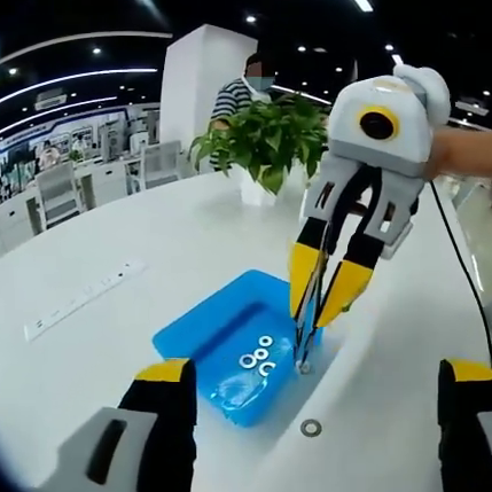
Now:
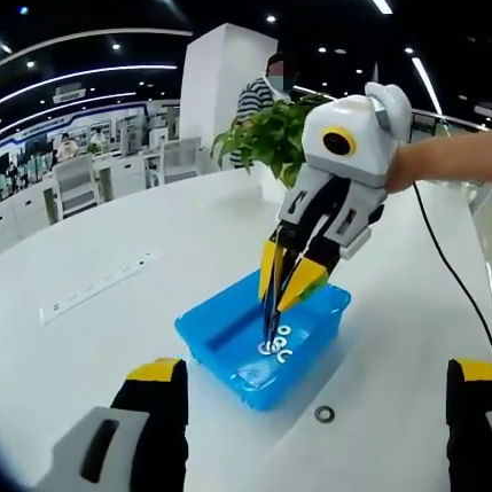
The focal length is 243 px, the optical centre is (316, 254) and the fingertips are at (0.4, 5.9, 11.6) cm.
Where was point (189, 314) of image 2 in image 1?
[168, 329]
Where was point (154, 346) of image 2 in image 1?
[134, 361]
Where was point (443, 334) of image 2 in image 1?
[438, 335]
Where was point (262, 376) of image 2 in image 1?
[245, 392]
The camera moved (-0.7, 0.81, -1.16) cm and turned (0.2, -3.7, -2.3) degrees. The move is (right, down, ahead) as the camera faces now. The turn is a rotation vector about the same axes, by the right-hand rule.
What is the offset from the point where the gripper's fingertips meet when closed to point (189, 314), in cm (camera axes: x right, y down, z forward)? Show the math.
Same point in image 1: (168, 329)
Lens distortion: too large to triangulate
Depth ≈ 22.3 cm
Right of the camera ≈ -13.2 cm
Down from the camera ≈ 6.3 cm
From the fingertips = (right, down, depth) − fingertips = (-13.2, 6.3, 22.3) − (0.4, 5.9, 11.6) = (-13.6, 0.4, 10.7) cm
If I closed now, would that point be between the fingertips? no
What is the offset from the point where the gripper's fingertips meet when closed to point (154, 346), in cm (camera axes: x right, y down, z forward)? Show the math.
Same point in image 1: (134, 361)
Lens distortion: too large to triangulate
Depth ≈ 22.8 cm
Right of the camera ≈ -19.4 cm
Down from the camera ≈ 11.1 cm
From the fingertips = (right, down, depth) − fingertips = (-19.4, 11.1, 22.8) − (0.4, 5.9, 11.6) = (-19.8, 5.2, 11.2) cm
If I closed now, would that point be between the fingertips? no
